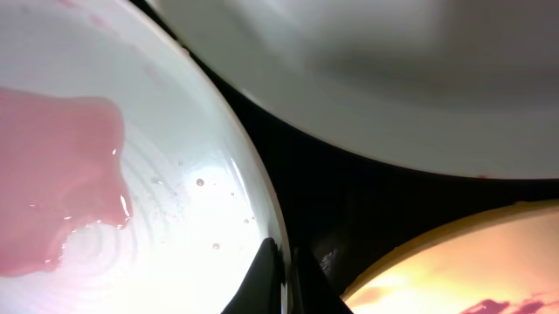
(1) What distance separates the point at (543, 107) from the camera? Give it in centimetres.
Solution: ~7.1 centimetres.
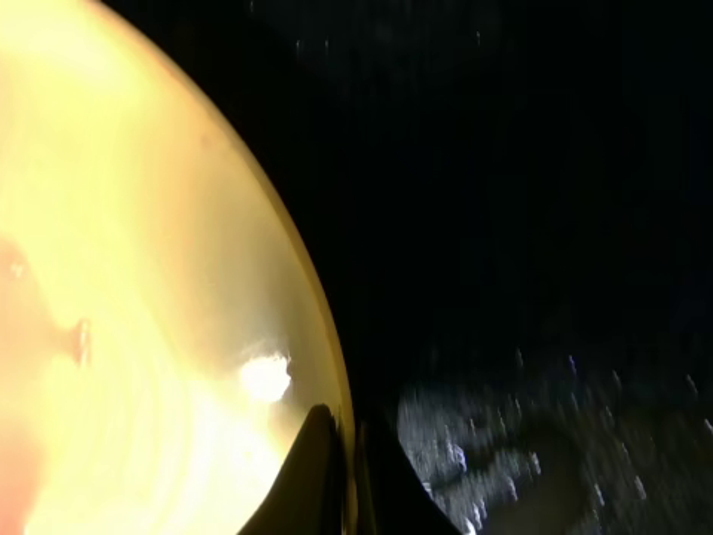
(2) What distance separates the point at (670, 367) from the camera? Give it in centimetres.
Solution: ~10.0 centimetres.
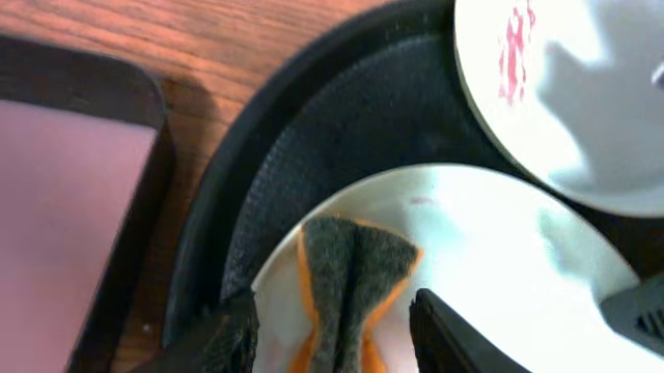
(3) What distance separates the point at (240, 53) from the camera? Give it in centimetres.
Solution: ~18.1 centimetres.
